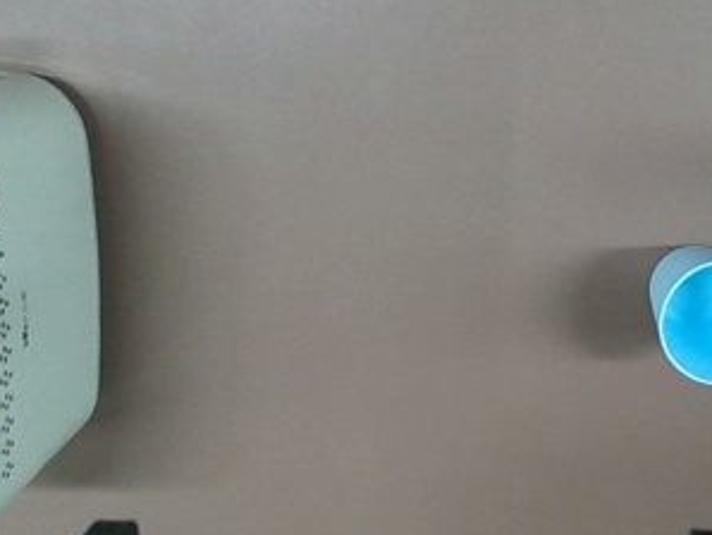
Could you work out the distance between the spot at pixel column 25, row 359 and the spot at pixel column 588, row 211 in m? approx. 0.35 m
How much distance separates the camera from the spot at pixel column 25, row 359 in m? approx. 0.54 m
Camera distance of the spot at pixel column 249, row 70 in m? approx. 0.60 m
